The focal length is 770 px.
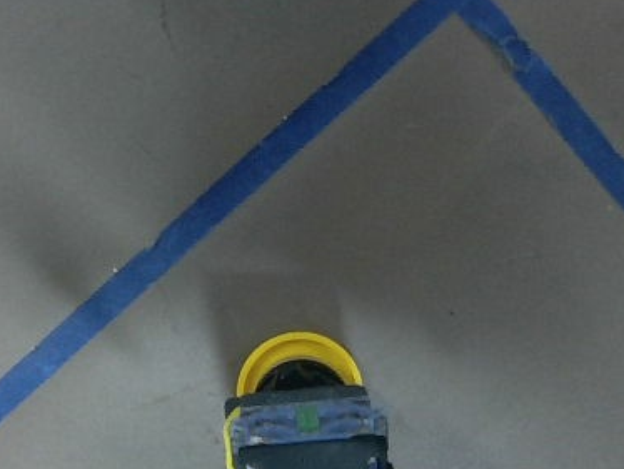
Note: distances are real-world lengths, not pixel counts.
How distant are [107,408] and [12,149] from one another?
0.268 ft

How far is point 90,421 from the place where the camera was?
0.230 metres

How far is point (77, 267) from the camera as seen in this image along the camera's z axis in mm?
223

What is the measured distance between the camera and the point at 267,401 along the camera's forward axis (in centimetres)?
17.7

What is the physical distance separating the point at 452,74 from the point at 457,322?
0.073 metres

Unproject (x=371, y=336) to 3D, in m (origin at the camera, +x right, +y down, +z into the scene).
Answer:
(0.018, 0.031, 0.233)

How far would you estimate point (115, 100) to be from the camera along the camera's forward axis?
0.716 ft

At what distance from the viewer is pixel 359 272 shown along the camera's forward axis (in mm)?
230

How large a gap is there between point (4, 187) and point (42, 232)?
1.7 cm

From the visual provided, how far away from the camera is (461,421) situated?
0.239m

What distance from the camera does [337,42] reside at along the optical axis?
0.221 m

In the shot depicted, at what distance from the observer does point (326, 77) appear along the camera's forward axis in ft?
0.730

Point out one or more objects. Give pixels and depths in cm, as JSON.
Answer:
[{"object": "tipped yellow button", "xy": [304, 454], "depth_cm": 16.9}]

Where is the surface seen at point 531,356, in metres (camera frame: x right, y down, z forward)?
(0.066, 0.037, 0.238)

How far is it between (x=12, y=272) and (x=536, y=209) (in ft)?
0.510

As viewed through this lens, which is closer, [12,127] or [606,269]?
[12,127]
